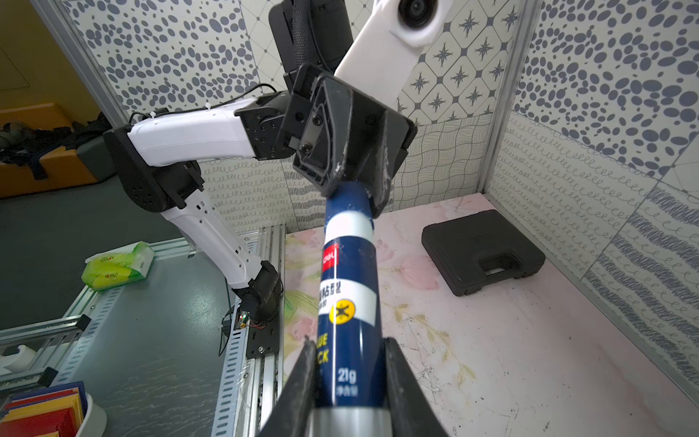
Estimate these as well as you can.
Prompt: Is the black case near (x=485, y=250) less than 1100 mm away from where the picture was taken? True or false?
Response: True

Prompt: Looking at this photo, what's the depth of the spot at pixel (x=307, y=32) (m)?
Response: 0.215

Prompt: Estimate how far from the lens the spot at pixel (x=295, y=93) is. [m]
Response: 0.184

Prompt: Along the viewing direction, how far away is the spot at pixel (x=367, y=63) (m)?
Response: 0.172

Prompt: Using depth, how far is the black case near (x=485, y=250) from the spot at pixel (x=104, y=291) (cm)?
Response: 104.5

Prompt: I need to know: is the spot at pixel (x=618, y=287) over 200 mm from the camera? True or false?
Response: True

